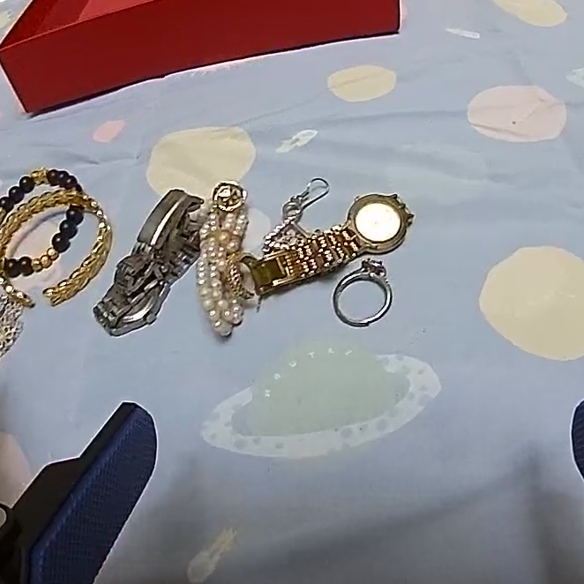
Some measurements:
The silver watch seen at (147, 266) stays where it is. Does the gold watch seen at (350, 240) need to be moved left or right to reach it?
Answer:
Left
in this photo, which way does the empty red box seen at (218, 2) have to slide to end up at the gold watch seen at (350, 240): right or left?
Answer:
Right
Is the silver watch seen at (147, 266) over 0.9 centimeters wide? Return a boolean.
Answer:
True
Moving the silver watch seen at (147, 266) toward the empty red box seen at (218, 2): up or down, as seen in the picture?
Answer:
Up
